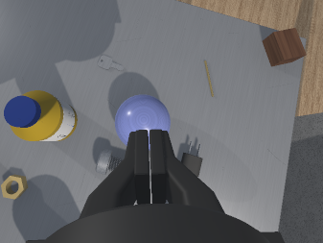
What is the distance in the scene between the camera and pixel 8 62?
33.2 centimetres

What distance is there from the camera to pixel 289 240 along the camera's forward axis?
31.20 inches

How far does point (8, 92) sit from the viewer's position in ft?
1.081

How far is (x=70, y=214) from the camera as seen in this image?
0.330m

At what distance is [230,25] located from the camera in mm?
375

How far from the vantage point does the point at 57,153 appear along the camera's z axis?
33.2cm

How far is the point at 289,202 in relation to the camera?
32.48 inches
